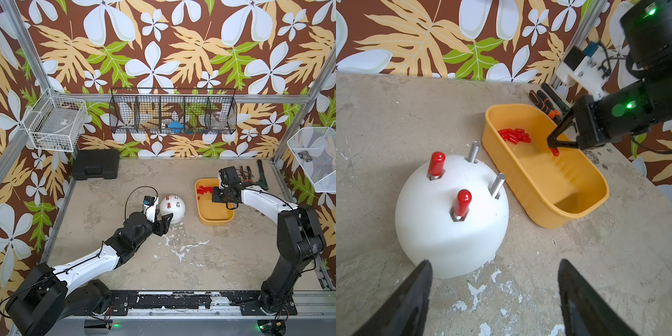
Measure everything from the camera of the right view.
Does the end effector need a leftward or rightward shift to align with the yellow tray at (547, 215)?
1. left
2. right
2
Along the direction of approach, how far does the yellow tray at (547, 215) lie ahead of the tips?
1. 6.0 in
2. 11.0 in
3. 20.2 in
1
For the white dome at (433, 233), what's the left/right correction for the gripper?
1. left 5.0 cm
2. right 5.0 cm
1
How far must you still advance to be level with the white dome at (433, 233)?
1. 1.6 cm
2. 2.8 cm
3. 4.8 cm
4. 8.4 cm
3
